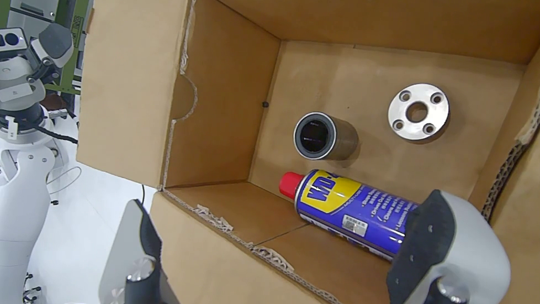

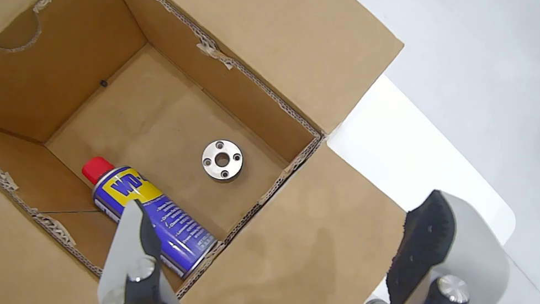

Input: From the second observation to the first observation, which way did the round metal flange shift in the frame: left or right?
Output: right
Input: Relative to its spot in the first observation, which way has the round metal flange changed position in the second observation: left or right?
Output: left
